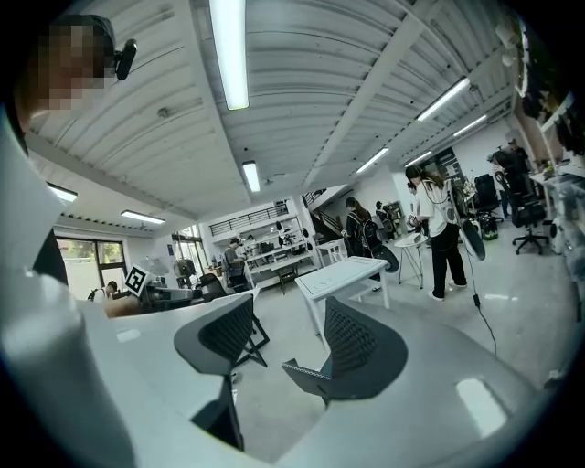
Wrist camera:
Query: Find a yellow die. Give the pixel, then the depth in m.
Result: Yellow die not visible
Query: Work out how far the table at column 342, row 272 is from the camera's viewpoint. In m, please.
Result: About 1.25 m
